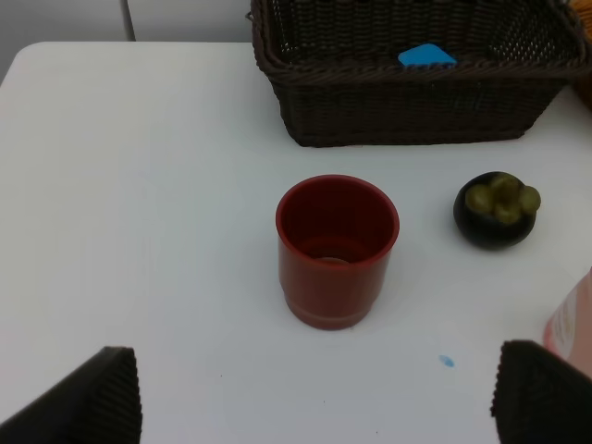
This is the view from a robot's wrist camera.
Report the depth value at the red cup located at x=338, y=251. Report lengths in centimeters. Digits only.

43.7

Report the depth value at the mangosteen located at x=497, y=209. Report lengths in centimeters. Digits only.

43.0

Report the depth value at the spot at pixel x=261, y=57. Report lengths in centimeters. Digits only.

44.9

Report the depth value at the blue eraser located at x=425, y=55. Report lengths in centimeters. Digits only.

59.3

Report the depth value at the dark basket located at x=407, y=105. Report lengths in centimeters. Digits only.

49.1

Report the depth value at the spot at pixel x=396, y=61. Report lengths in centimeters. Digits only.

61.7

